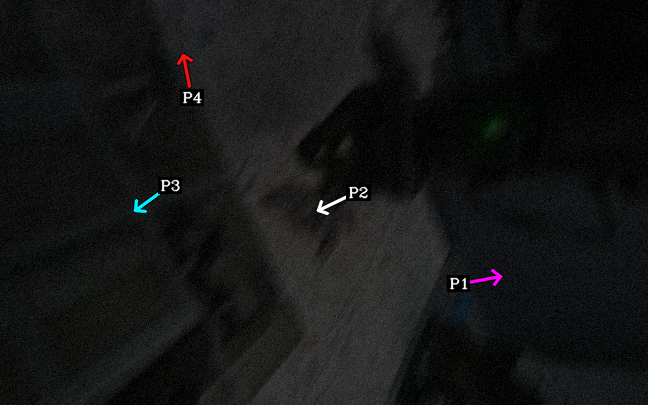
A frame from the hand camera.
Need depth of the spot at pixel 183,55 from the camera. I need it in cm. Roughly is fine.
23 cm
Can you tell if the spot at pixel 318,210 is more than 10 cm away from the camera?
yes
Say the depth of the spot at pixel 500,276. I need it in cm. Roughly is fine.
57 cm
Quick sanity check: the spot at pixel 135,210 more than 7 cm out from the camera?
yes
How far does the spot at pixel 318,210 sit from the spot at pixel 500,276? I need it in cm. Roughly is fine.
54 cm
